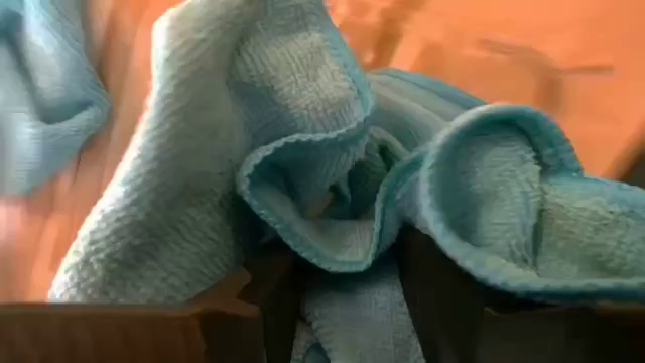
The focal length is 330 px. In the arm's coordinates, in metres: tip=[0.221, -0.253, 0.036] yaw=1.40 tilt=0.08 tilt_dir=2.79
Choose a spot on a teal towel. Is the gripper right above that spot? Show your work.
Teal towel: pixel (333, 192)
Where the gripper would land: (355, 241)
Offset right in the picture: about -0.008 m
Offset up in the picture: about 0.021 m
Picture right, in the arm's axes = (cos(yaw), sin(yaw)) = (cos(1.40), sin(1.40)) = (0.170, 0.985)
Picture up, in the arm's axes = (-sin(yaw), cos(yaw)) = (-0.985, 0.170)
Move = offset right * picture right + offset up * picture up = -0.008 * (0.170, 0.985) + 0.021 * (-0.985, 0.170) = (-0.022, -0.004) m
Target = tip + move = (0.221, -0.253) + (-0.022, -0.004) = (0.199, -0.257) m
Length of the move = sqrt((-0.022)^2 + (-0.004)^2) = 0.022 m
Lined up (within 0.02 m)? 0.022 >= 0.02, so no
